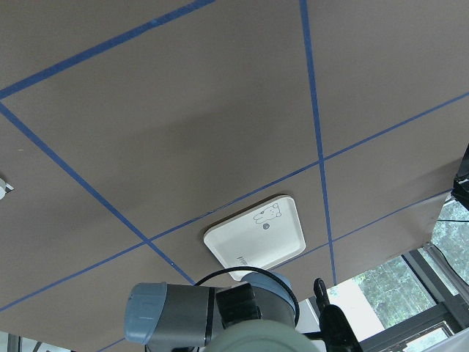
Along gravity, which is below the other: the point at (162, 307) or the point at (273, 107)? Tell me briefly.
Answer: The one that's lower is the point at (273, 107).
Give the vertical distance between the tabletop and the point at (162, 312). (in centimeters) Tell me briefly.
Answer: The point at (162, 312) is 23.0 cm above the tabletop.
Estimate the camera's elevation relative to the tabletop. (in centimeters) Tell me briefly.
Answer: The camera is 41.0 cm above the tabletop.
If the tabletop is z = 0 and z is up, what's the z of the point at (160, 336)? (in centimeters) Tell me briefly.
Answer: Relative to the tabletop, the height of the point at (160, 336) is 25.3 cm.
